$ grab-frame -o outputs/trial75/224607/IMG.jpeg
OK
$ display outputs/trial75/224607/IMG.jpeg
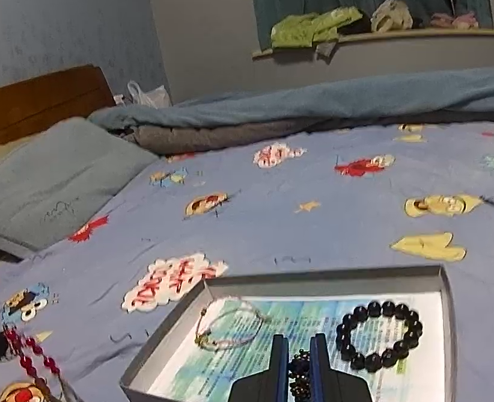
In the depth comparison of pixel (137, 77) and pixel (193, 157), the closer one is pixel (193, 157).
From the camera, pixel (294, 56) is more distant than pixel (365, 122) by 1.08 meters.
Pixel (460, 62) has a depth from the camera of 1.86 meters.
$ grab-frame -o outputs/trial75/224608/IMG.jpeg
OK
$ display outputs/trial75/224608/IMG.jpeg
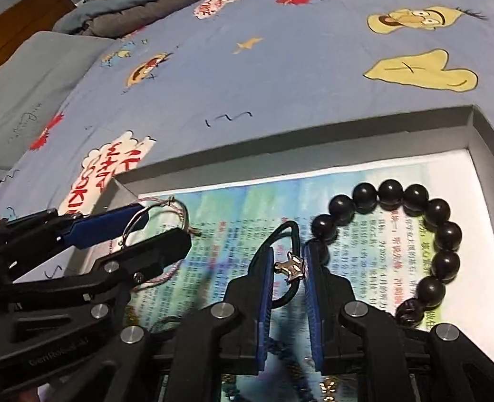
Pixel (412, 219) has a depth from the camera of 0.14 meters.
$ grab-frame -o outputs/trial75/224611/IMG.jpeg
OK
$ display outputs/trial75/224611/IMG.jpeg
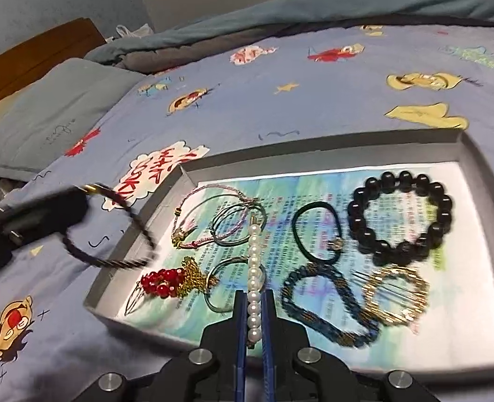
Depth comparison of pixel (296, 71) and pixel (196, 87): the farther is pixel (196, 87).
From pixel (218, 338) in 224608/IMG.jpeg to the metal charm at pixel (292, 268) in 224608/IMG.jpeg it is 0.06 meters.
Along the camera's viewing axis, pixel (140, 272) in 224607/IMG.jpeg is 0.59 meters out.
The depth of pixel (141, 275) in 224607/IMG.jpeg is 0.58 meters.
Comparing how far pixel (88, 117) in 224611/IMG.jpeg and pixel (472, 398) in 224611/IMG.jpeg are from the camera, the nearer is pixel (472, 398) in 224611/IMG.jpeg.
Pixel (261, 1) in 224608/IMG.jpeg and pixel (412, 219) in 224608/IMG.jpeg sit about 0.59 meters from each other.
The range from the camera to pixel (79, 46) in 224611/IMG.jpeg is 1.27 meters.
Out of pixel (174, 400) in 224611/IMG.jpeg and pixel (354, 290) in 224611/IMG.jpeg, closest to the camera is pixel (174, 400) in 224611/IMG.jpeg.
